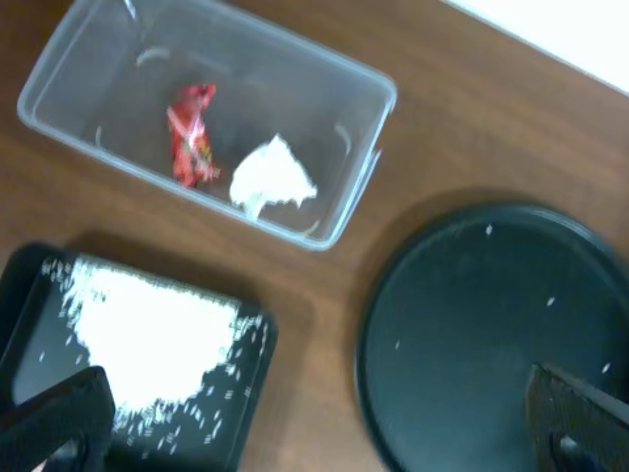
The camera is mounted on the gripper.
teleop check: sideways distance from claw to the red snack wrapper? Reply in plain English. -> The sideways correction needed to align the end effector with the red snack wrapper is 13.7 centimetres to the left.
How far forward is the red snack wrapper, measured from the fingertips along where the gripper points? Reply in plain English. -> Measured along the approach axis, the fingertips are short of the red snack wrapper by 37.0 centimetres.
